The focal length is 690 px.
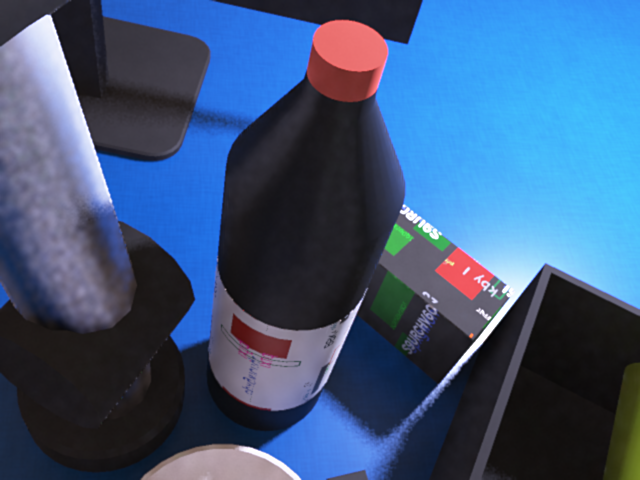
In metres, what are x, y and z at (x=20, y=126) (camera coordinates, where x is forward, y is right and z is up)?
(0.258, -0.111, 0.042)

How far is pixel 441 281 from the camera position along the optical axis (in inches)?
19.81

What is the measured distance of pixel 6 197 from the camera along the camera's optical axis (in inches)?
10.92

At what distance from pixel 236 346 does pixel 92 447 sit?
0.119m

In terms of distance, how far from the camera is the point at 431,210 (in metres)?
0.643

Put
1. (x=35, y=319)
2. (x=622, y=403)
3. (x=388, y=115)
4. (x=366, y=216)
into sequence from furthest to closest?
(x=388, y=115) > (x=622, y=403) > (x=35, y=319) > (x=366, y=216)

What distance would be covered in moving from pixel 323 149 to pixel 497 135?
0.472m

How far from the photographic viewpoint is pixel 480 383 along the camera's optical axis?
48.7 cm

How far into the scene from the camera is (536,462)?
20.26 inches

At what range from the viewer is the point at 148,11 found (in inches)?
28.94

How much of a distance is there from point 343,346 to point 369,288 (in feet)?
0.175

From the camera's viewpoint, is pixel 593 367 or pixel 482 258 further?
pixel 482 258

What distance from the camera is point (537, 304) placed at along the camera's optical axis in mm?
452

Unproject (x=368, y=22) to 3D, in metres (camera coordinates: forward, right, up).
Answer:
(0.569, 0.040, 0.179)

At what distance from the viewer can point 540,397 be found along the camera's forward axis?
0.547 m

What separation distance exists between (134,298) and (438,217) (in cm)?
34.1

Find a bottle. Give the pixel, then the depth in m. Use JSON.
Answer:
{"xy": [302, 232], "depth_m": 0.305}

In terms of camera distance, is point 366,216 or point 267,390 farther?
point 267,390
